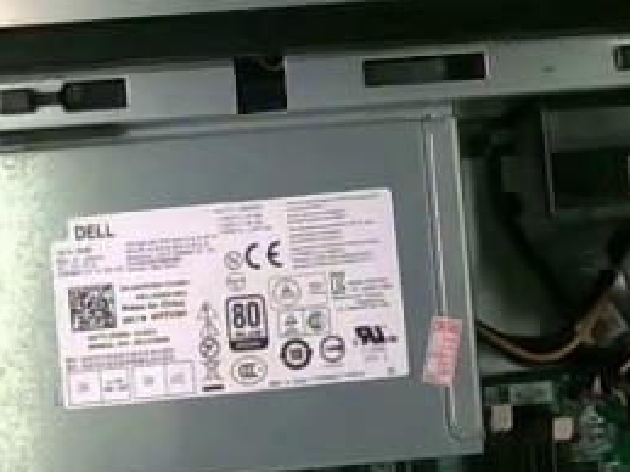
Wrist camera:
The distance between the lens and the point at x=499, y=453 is 36.1 cm.
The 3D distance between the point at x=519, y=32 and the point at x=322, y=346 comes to 8.2 cm.
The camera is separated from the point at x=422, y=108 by 21.6 cm.
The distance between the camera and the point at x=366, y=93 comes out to 21.0 cm.
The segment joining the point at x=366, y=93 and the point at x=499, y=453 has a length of 19.6 cm.
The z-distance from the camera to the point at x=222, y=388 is 21.7 cm.
